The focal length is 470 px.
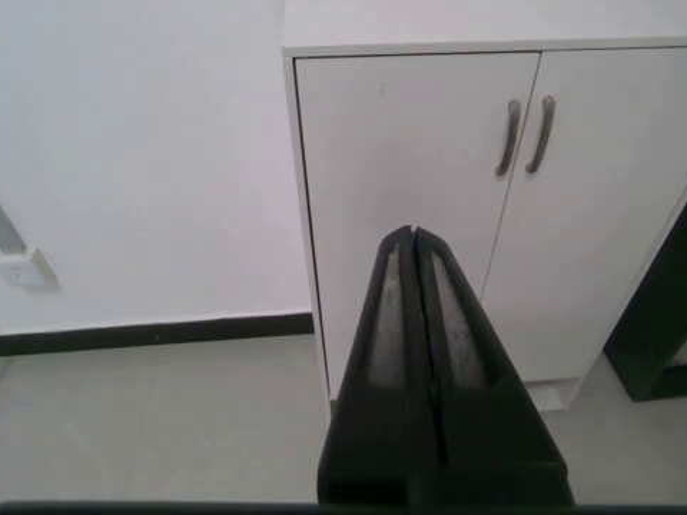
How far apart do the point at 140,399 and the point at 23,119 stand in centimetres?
54.4

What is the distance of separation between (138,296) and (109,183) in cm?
26.0

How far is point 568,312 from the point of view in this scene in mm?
683

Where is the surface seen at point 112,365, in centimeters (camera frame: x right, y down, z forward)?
(-48.0, 22.6, 101.7)

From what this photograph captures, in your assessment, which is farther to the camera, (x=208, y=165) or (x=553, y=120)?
(x=208, y=165)

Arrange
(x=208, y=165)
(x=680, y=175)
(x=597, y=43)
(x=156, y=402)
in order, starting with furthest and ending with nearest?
(x=156, y=402)
(x=208, y=165)
(x=680, y=175)
(x=597, y=43)

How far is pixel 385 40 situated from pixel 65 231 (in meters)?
0.687

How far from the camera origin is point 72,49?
2.132 ft

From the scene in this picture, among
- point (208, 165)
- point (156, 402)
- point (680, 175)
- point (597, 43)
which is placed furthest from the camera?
point (156, 402)

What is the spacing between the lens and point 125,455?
88.3cm

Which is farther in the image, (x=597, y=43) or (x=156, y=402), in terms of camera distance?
(x=156, y=402)

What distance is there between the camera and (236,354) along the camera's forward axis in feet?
3.358

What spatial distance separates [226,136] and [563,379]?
0.740 metres

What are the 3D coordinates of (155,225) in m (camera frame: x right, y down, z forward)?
(-0.324, -0.056, 0.842)

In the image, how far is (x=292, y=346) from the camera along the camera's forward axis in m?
1.029

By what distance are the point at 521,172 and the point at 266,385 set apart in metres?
0.679

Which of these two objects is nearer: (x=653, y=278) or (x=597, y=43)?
(x=597, y=43)

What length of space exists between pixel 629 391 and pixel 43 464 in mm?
1114

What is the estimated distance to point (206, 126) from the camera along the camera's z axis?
0.727 m

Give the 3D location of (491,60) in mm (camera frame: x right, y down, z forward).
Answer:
(135, -179, 421)

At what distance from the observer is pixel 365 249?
0.558 m

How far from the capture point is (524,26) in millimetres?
429

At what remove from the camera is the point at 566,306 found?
67.5cm
